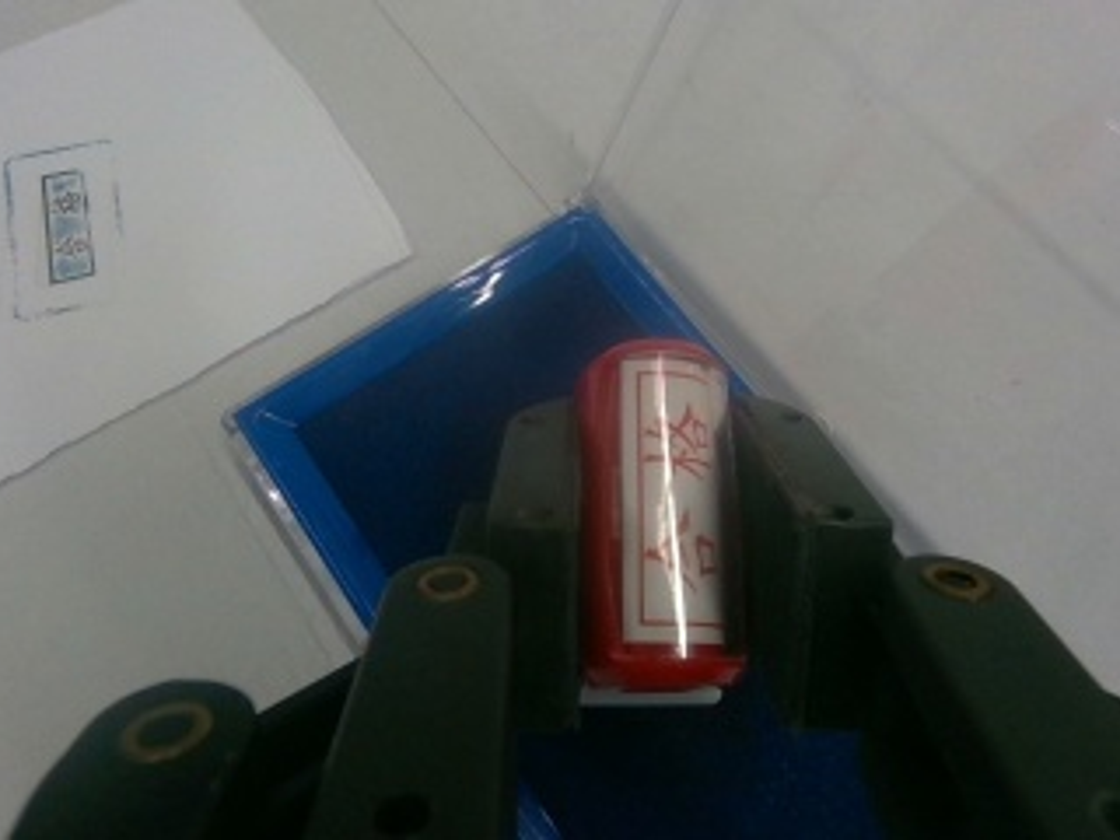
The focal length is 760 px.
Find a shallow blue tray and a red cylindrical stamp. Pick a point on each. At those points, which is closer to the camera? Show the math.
Shallow blue tray: pixel (372, 432), depth ≈ 14.1 cm
Red cylindrical stamp: pixel (663, 586), depth ≈ 8.8 cm
Depths: 8.8 < 14.1
Closer: red cylindrical stamp
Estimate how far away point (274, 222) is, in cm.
17.3
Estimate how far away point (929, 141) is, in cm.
19.2
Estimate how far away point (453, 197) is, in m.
0.179
